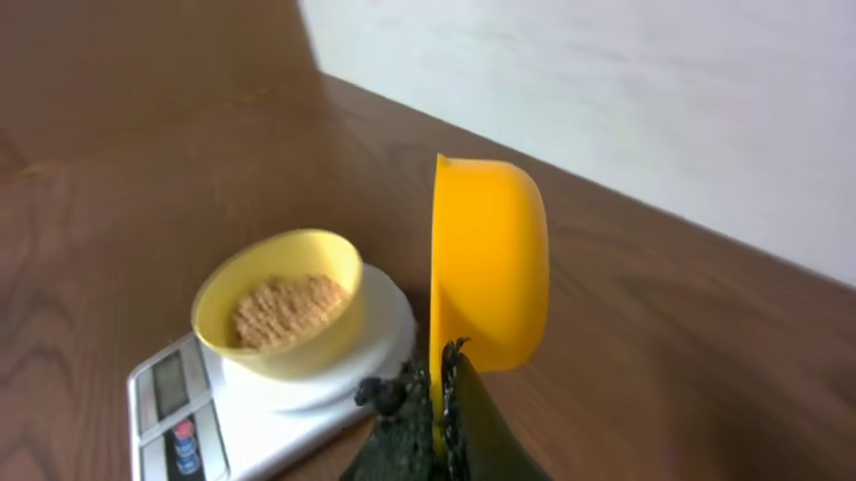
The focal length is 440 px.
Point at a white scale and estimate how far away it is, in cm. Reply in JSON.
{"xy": [228, 425], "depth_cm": 29.5}
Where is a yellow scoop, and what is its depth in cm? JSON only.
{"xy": [488, 241], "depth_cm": 10.3}
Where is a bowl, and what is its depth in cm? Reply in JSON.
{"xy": [310, 251], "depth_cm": 34.9}
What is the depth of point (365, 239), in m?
0.474
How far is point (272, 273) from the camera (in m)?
0.355
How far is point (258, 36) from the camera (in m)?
0.937
